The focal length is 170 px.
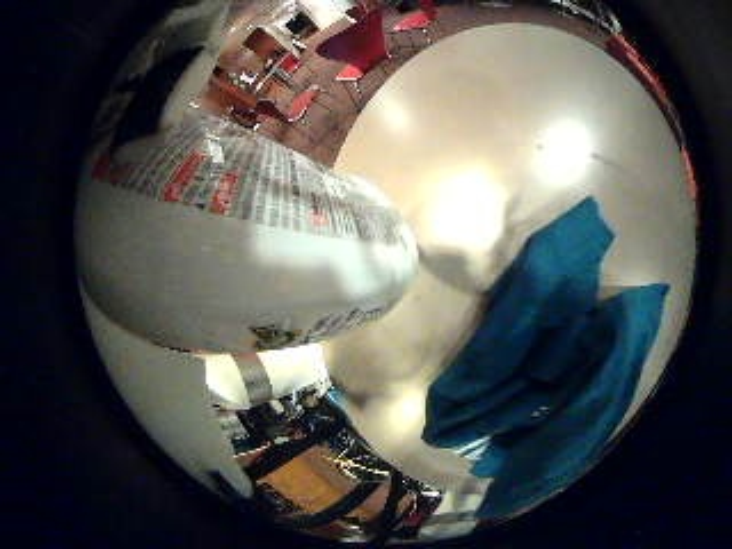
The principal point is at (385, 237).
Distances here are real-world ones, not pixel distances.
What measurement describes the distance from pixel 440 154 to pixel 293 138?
237.4 centimetres

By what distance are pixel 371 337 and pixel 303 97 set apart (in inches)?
80.29

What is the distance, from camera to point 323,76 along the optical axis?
192.0cm

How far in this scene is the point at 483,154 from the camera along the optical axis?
16.3 cm

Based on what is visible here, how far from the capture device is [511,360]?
0.080 m

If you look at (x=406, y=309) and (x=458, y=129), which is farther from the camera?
(x=458, y=129)

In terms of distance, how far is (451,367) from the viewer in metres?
0.111

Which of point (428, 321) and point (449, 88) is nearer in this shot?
point (428, 321)

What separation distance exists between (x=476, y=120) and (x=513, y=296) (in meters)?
0.197

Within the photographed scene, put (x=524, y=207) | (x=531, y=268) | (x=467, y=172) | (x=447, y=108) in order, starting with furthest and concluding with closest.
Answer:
1. (x=447, y=108)
2. (x=467, y=172)
3. (x=524, y=207)
4. (x=531, y=268)

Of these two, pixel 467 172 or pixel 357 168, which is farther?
pixel 357 168

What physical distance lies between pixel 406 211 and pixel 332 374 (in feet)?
0.777

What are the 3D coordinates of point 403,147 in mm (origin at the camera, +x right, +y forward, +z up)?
(22, 214, 105)

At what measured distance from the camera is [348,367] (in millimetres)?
175

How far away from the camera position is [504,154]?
15.3cm

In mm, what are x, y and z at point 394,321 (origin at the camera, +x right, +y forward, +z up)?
(8, 164, -97)

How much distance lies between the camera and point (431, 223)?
0.567ft

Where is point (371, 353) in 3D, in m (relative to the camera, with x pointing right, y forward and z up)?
(-0.017, 0.167, -0.142)

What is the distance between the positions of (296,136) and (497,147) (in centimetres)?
241.3

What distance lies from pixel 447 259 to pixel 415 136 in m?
0.161

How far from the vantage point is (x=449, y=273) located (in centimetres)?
15.3

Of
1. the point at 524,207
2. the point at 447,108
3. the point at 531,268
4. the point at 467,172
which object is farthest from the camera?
the point at 447,108

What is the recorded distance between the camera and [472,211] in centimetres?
15.6
